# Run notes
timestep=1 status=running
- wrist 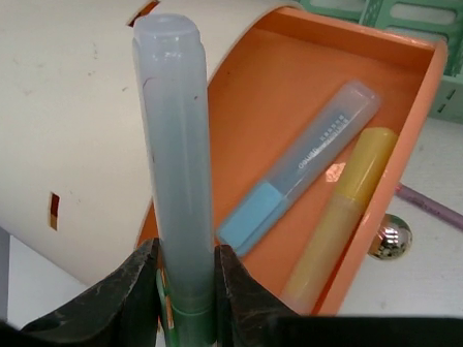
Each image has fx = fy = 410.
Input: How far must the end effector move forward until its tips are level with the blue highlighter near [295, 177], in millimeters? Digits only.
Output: 72
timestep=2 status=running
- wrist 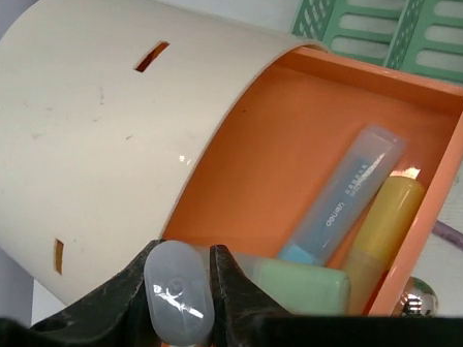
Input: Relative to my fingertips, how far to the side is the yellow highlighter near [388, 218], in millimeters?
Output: right 89
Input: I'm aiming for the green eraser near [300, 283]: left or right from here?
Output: right
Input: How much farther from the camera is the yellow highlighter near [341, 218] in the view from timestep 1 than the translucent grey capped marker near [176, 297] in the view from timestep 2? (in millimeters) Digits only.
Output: 100
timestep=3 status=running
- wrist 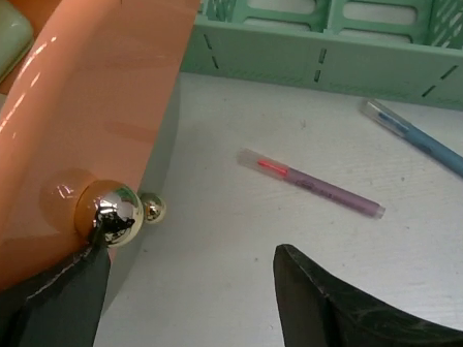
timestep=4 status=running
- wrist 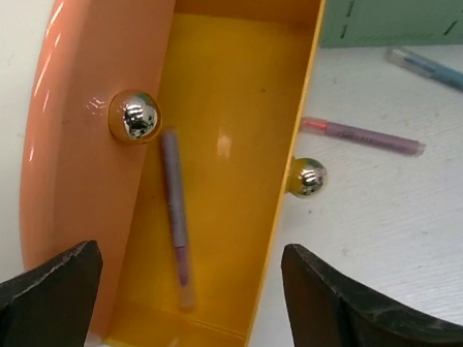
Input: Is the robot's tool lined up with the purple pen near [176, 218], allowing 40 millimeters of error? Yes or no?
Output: no
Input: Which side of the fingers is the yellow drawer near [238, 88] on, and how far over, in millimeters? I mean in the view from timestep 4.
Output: right 27
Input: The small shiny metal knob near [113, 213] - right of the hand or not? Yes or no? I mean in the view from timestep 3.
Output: no
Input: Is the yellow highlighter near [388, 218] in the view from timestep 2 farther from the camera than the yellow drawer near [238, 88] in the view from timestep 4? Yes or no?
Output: no
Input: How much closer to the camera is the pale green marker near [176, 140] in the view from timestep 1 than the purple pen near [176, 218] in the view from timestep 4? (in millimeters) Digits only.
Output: 174
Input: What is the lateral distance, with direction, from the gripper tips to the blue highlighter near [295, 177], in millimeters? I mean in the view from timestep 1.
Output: right 55
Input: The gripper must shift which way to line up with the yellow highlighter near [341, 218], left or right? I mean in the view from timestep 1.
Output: right
